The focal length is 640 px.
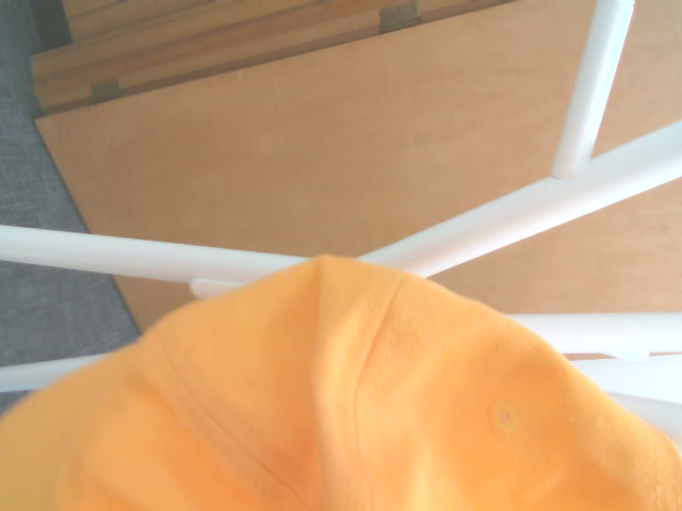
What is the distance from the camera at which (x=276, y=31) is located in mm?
1439

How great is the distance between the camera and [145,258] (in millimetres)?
303

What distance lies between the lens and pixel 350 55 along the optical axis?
1427mm

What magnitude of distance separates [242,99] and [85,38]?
1.368 ft

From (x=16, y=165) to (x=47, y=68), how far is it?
0.257m

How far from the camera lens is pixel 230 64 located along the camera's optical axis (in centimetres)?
149.1

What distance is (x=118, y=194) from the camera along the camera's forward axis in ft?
5.564

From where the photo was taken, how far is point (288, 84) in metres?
1.477

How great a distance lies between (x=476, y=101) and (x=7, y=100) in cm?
112.6

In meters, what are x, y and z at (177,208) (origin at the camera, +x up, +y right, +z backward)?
(0.107, -0.426, -1.672)

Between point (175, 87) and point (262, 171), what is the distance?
0.279m

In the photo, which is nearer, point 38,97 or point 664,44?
point 664,44

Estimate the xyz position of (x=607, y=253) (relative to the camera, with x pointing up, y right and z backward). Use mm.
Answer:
(-10, 618, -1516)

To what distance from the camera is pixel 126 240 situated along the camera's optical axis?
1.028 ft

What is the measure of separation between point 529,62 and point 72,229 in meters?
1.212

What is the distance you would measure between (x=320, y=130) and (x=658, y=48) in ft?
2.378

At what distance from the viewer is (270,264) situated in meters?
0.287

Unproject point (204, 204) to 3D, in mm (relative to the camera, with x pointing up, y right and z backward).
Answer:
(114, -353, -1650)

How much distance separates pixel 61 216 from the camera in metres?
1.698
